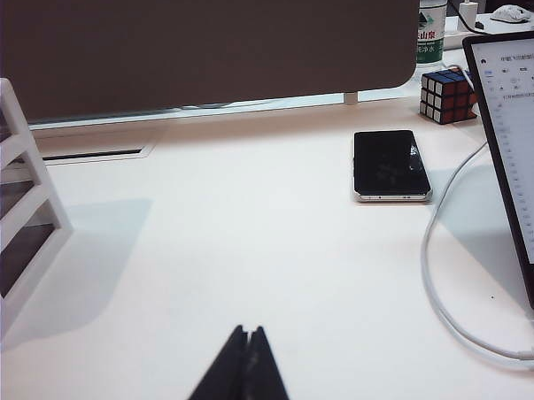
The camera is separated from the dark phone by 44.3 cm.
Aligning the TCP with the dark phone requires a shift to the right.
